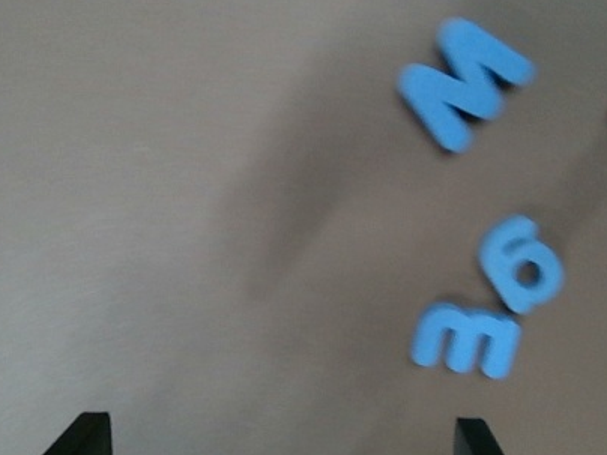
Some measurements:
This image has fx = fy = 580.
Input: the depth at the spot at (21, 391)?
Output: 23.2 cm
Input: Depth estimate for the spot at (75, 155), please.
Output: 20.8 cm
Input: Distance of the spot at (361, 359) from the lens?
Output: 22.5 cm
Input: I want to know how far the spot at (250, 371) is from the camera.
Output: 22.7 cm
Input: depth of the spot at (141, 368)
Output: 22.8 cm
